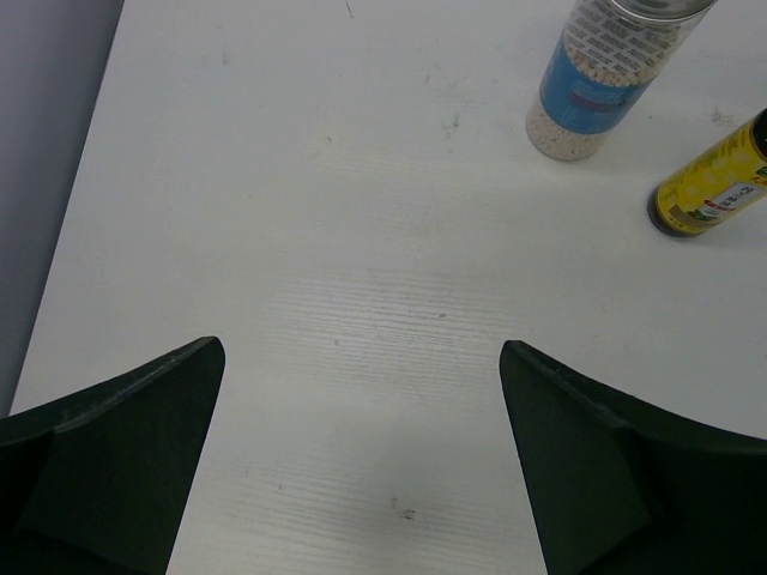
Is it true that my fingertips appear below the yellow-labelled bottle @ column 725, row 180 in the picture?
Yes.
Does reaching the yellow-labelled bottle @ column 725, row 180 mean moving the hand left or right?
My answer: right.
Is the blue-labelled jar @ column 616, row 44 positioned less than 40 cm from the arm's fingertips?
Yes.
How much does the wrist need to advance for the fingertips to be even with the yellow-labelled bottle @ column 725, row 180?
Looks like 12.6 cm.
